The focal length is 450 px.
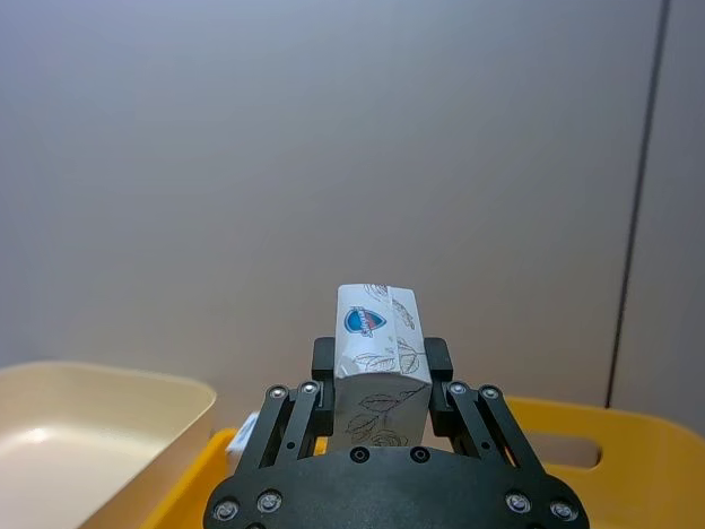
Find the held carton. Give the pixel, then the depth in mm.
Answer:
(379, 339), 160 mm

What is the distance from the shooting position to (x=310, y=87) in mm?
432

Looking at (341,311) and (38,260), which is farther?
(38,260)

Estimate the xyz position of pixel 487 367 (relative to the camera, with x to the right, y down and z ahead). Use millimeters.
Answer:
(133, 102, 437)

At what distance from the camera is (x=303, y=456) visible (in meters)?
0.14

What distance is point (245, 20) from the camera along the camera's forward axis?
0.43 meters

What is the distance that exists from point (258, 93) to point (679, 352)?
0.47 metres

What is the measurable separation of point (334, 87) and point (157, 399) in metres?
0.38

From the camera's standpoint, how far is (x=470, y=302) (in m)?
0.43

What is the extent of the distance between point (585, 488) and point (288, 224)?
37.6cm

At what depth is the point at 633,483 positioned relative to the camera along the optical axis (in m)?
0.39

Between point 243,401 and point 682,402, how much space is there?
435mm

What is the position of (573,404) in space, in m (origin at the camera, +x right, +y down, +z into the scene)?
(0.214, 0.136, 0.427)

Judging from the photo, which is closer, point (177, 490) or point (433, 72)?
point (177, 490)

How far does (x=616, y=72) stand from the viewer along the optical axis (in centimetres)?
39.2

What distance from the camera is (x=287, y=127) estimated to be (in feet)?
1.45

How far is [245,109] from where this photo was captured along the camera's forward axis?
17.51 inches
